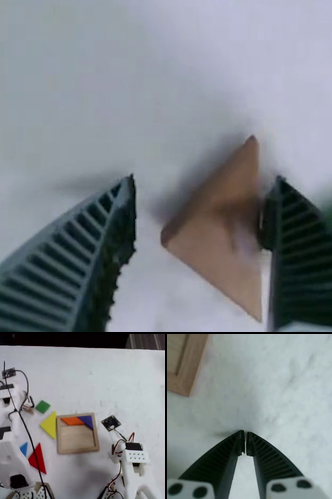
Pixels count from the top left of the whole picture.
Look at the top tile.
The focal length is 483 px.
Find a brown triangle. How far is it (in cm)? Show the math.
Pixel: (217, 234)
Opposite edges: (163, 229), (255, 228)
Apparent size = √((255 − 163)² + (229 − 228)²) = 92 px
Real size ≈ 2.4 cm
Depth = focal length × real size ÷ apparent size = 483 × 2.4 ÷ 92 = 12.6 cm
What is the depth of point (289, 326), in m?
0.08
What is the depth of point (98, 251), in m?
0.10
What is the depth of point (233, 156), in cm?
12.2
